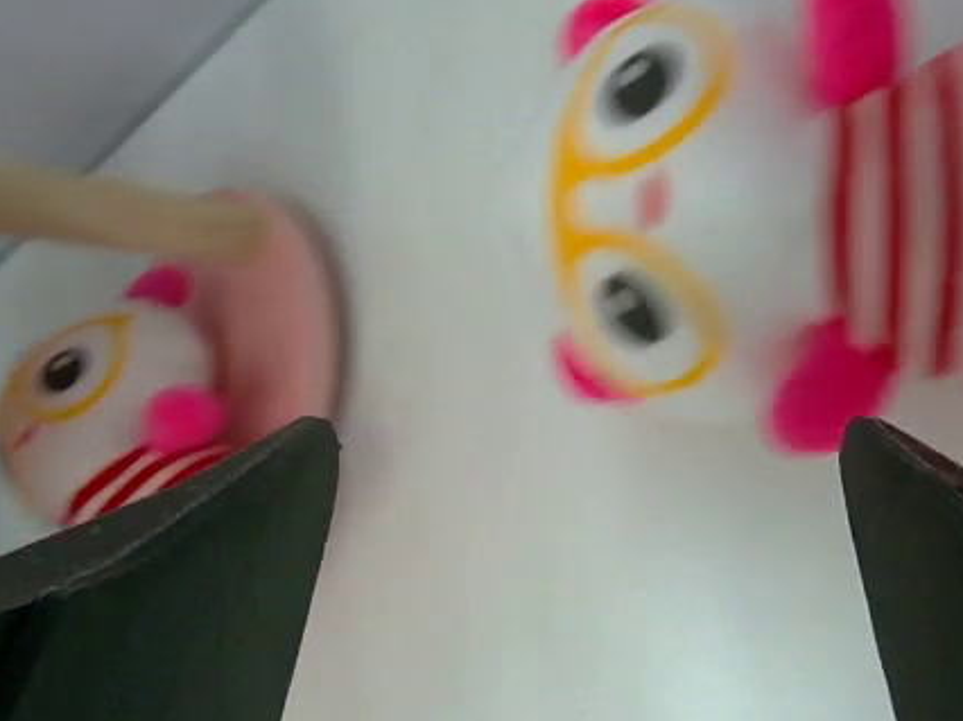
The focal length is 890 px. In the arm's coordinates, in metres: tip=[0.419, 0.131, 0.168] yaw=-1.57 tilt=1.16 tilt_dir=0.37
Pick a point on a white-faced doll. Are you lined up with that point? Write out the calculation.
White-faced doll: at (907, 218)
Where the gripper would land if it went straight down: (912, 445)
Offset right in the picture ≈ 0.027 m
Offset up in the picture ≈ 0.050 m
Picture right, in the arm's axes = (cos(yaw), sin(yaw)) = (cos(-1.57), sin(-1.57)) = (0.001, -1.000)
Picture up, in the arm's axes = (-sin(yaw), cos(yaw)) = (1.000, 0.001)
Move = offset right × picture right + offset up × picture up = 0.027 × (0.001, -1.000) + 0.050 × (1.000, 0.001) = (0.050, -0.027) m
New position = tip + move = (0.419, 0.131) + (0.050, -0.027) = (0.469, 0.104) m
Length of the move = √(0.050² + (-0.027)²) = 0.057 m
Lined up (within 0.02 m)? 0.057 ≥ 0.02, so no
